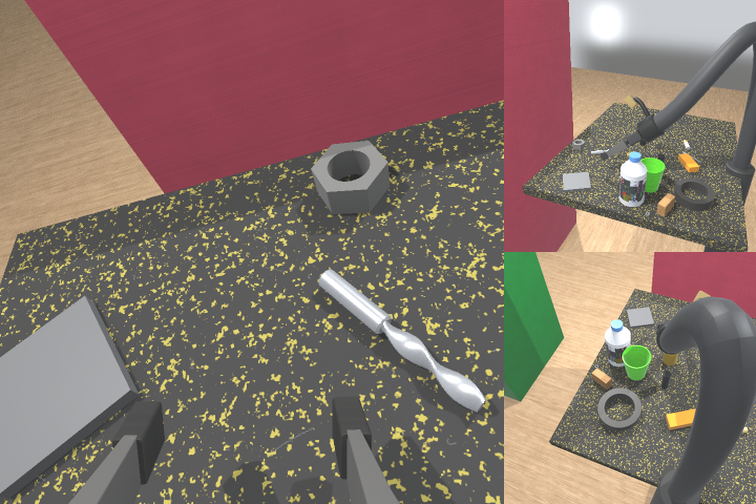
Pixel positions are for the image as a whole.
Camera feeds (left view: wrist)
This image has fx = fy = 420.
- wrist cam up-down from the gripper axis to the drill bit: 1.7 centimetres up.
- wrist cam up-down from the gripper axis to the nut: 9.4 centimetres up.
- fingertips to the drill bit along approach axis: 3.4 centimetres.
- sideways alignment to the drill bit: 6.7 centimetres right.
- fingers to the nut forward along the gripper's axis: 12.1 centimetres.
